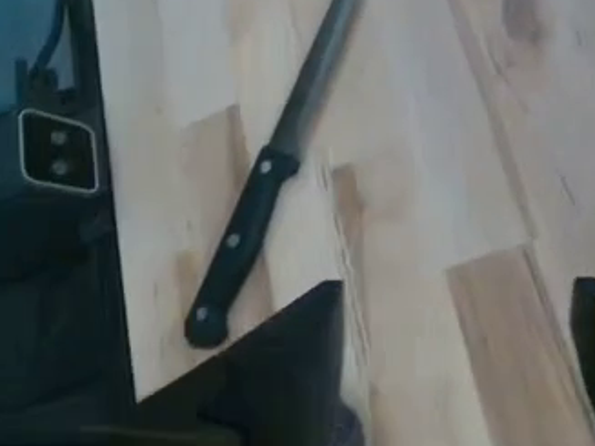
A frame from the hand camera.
The camera is separated from the point at column 257, row 131 by 32.1 centimetres.
Of the two, the point at column 495, row 75 and the point at column 175, row 293, the farther is the point at column 175, row 293.
Between the point at column 139, row 233 and the point at column 584, row 113, the one that comes first in depth is the point at column 584, row 113.
From the lens, the point at column 504, row 395 is about 23.5 centimetres away.
Measured from the camera, the point at column 539, row 421 is 22.6 centimetres away.
The real-world distance between the point at column 504, row 395 and the point at column 539, row 421 is approximately 1.7 centimetres.
